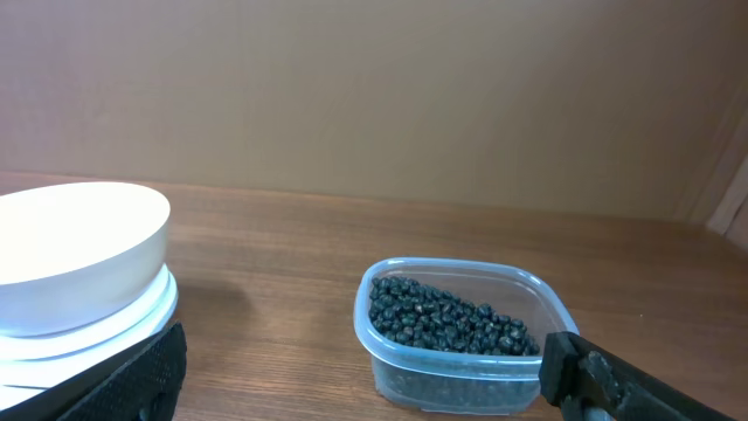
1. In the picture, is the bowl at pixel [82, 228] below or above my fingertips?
Above.
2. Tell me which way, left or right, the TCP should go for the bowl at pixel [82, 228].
Left.
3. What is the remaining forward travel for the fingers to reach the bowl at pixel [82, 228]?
25.4 cm.
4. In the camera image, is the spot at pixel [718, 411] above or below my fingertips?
Below.
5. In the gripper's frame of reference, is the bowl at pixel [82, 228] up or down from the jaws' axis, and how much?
9.9 cm down.
